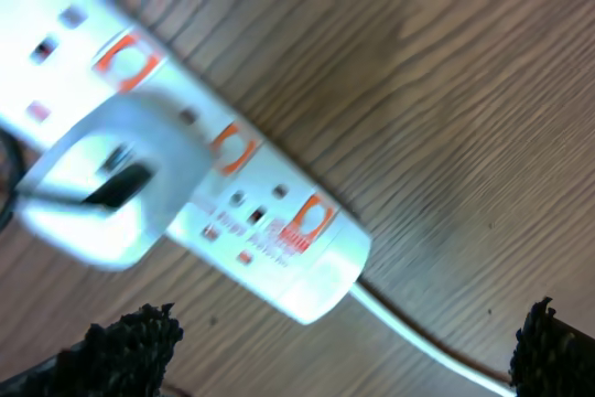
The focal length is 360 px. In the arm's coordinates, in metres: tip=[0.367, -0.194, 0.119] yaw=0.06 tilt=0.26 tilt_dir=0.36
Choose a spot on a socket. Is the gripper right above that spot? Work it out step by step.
Socket: pixel (264, 225)
Where the gripper would land: (302, 200)
Offset right in the image ≈ -0.020 m
Offset up in the image ≈ -0.011 m
Image right, in the arm's axes = (cos(yaw), sin(yaw)) = (cos(0.06), sin(0.06)) = (0.998, 0.060)
Image up, in the arm's axes = (-sin(yaw), cos(yaw)) = (-0.060, 0.998)
Move = offset right × image right + offset up × image up = -0.020 × (0.998, 0.060) + (-0.011) × (-0.060, 0.998) = (-0.019, -0.012) m
Target = tip + move = (0.367, -0.194) + (-0.019, -0.012) = (0.348, -0.206) m
Distance to move = √((-0.019)² + (-0.012)²) = 0.022 m
Lined up (within 0.02 m)? 0.022 ≥ 0.02, so no
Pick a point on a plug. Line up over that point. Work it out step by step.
Plug: pixel (110, 189)
Where the gripper would land: (302, 200)
Offset right in the image ≈ -0.072 m
Offset up in the image ≈ 0.024 m
Image right, in the arm's axes = (cos(yaw), sin(yaw)) = (cos(0.06), sin(0.06)) = (0.998, 0.060)
Image up, in the arm's axes = (-sin(yaw), cos(yaw)) = (-0.060, 0.998)
Move = offset right × image right + offset up × image up = -0.072 × (0.998, 0.060) + 0.024 × (-0.060, 0.998) = (-0.073, 0.020) m
Target = tip + move = (0.367, -0.194) + (-0.073, 0.020) = (0.294, -0.174) m
Distance to move = √((-0.073)² + 0.020²) = 0.076 m
Lined up before the move (within 0.02 m)? 0.076 ≥ 0.02, so no
